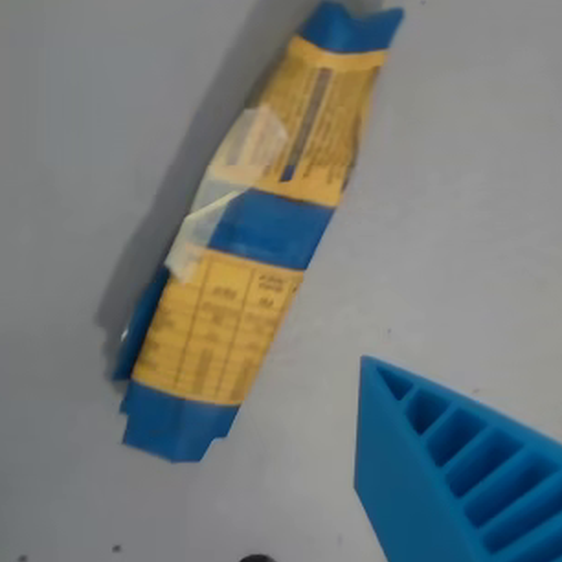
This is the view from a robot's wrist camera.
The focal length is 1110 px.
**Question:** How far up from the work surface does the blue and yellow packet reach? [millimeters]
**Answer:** 35

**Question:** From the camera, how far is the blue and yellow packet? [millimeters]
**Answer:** 353

